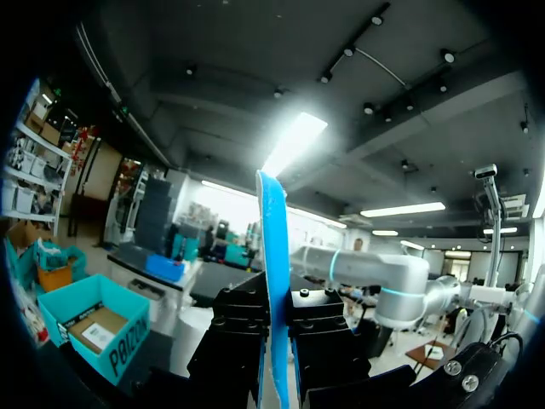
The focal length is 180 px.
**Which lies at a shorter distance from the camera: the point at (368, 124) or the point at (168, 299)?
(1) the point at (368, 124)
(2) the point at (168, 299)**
(2) the point at (168, 299)

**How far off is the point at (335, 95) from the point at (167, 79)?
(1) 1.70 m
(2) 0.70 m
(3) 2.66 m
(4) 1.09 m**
(3) 2.66 m

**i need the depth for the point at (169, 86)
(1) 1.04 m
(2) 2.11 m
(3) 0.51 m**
(2) 2.11 m

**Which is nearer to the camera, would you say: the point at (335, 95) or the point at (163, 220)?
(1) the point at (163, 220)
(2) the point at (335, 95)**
(1) the point at (163, 220)

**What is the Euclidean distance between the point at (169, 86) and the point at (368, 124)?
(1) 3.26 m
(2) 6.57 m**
(1) 3.26 m

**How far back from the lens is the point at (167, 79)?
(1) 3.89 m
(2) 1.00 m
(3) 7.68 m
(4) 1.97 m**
(4) 1.97 m

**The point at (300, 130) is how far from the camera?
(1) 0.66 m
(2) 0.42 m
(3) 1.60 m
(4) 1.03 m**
(3) 1.60 m

